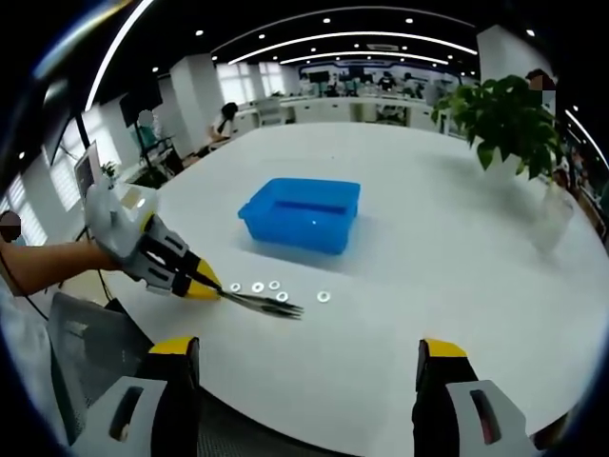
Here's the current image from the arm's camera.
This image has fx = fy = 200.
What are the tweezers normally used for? Tweezers are normally used for gripping and picking up small objects.
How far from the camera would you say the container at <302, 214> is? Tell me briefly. Depth: 35.2 cm.
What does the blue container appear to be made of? Plastic
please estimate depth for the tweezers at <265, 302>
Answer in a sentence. The depth is 23.9 cm.
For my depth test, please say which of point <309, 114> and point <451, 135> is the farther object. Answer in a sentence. The more distant is point <309, 114>.
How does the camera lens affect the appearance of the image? The wide-angle lens produces visible fisheye distortion, with curved lines and dark corners.
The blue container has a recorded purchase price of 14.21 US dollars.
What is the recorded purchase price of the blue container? 14.21 US dollars
